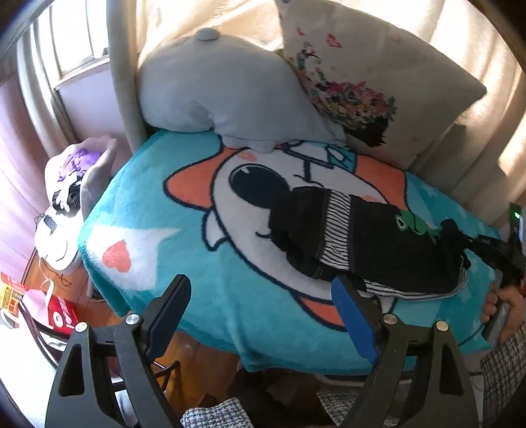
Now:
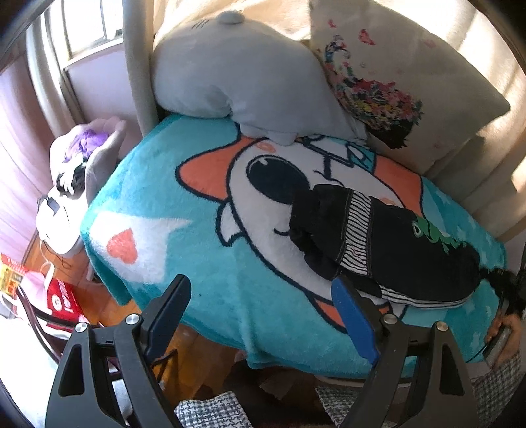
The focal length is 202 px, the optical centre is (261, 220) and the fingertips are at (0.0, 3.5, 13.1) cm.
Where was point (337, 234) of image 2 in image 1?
[316, 232]
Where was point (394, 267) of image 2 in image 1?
[378, 261]
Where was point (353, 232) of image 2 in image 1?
[333, 230]
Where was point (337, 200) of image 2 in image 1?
[315, 200]
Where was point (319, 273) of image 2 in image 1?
[301, 271]
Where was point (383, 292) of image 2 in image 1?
[368, 285]
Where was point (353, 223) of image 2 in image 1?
[333, 221]
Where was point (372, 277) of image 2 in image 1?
[355, 272]
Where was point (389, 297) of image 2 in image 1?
[374, 290]
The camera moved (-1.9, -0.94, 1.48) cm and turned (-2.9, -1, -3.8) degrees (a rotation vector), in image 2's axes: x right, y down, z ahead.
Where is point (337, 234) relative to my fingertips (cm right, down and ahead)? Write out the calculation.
Match in image 1: (316, 232)
Lens distortion: too large to triangulate
Depth by eye ≈ 23.8 cm
Right of the camera ≈ 9.4 cm
Down from the camera ≈ 1.7 cm
From the fingertips = (right, down, depth) - fingertips = (9.4, 1.7, 23.8) - (0.0, 3.5, 13.1) = (9.4, -1.8, 10.7) cm
Between the fingers? no
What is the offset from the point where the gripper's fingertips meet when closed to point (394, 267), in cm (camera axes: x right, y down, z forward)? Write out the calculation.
Match in image 1: (378, 261)
Lens distortion: too large to triangulate
Depth by eye ≈ 23.6 cm
Right of the camera ≈ 18.8 cm
Down from the camera ≈ 6.7 cm
From the fingertips = (right, down, depth) - fingertips = (18.8, 6.7, 23.6) - (0.0, 3.5, 13.1) = (18.8, 3.2, 10.5) cm
Between the fingers? no
